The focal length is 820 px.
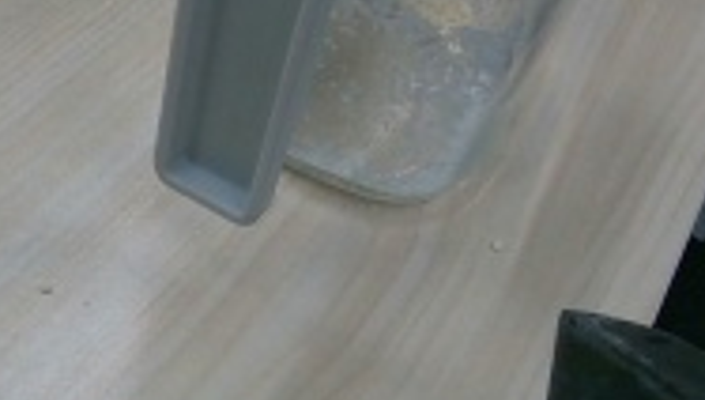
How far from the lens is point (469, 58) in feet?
0.537

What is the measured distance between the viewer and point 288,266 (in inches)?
6.77

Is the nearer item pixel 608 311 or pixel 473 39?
pixel 473 39

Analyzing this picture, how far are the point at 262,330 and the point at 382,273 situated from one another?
0.031 metres

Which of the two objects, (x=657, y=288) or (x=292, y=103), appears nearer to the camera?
(x=292, y=103)

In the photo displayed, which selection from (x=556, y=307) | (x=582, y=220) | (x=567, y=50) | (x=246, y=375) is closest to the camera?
(x=246, y=375)

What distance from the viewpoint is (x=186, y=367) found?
14.9cm

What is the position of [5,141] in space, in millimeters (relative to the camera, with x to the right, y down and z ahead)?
(-77, -14, 174)

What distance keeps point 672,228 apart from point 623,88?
4.9cm

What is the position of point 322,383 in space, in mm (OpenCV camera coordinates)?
(-6, 35, 155)

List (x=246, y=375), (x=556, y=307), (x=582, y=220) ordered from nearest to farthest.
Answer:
1. (x=246, y=375)
2. (x=556, y=307)
3. (x=582, y=220)

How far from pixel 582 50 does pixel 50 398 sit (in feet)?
0.588

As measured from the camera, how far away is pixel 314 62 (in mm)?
124

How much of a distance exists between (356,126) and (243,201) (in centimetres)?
4.5

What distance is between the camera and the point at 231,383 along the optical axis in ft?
0.490

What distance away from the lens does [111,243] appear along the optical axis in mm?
163

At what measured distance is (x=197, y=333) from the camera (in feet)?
0.507

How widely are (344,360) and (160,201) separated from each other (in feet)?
0.172

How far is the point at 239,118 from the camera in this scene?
0.433 feet

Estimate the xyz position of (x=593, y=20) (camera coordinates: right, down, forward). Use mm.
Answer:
(67, -51, 264)

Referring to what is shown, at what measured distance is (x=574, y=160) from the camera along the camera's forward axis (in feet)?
0.718

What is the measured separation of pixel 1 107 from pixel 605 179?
0.145m
